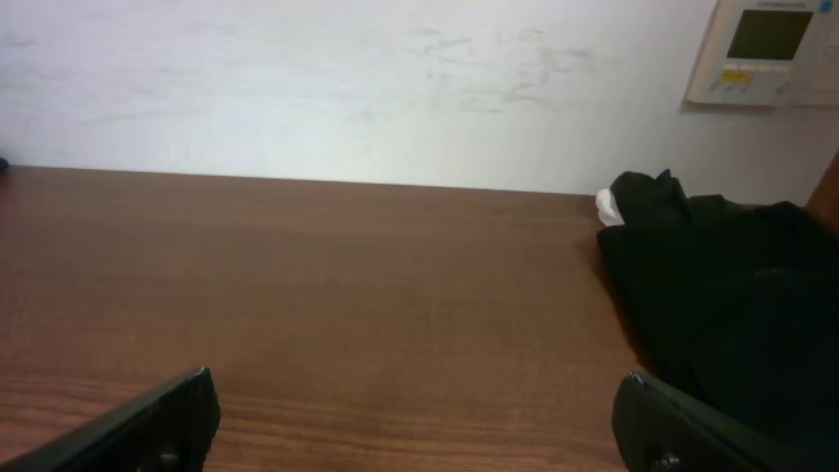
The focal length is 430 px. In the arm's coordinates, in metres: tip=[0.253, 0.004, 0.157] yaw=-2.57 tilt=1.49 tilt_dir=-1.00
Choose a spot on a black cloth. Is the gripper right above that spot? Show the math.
Black cloth: at (726, 275)
Going straight down, the gripper lands: below the image
Offset right in the image ≈ 0.306 m
Offset up in the image ≈ 0.275 m
Image right, in the arm's axes = (cos(yaw), sin(yaw)) = (cos(-2.57), sin(-2.57)) = (-0.841, -0.541)
Image up, in the arm's axes = (-sin(yaw), cos(yaw)) = (0.541, -0.841)
Move = offset right × image right + offset up × image up = 0.306 × (-0.841, -0.541) + 0.275 × (0.541, -0.841) = (-0.109, -0.397) m
Target = tip + move = (0.253, 0.004) + (-0.109, -0.397) = (0.144, -0.393) m
Length of the move = √((-0.109)² + (-0.397)²) = 0.412 m
Lined up (within 0.02 m)? 0.412 ≥ 0.02, so no
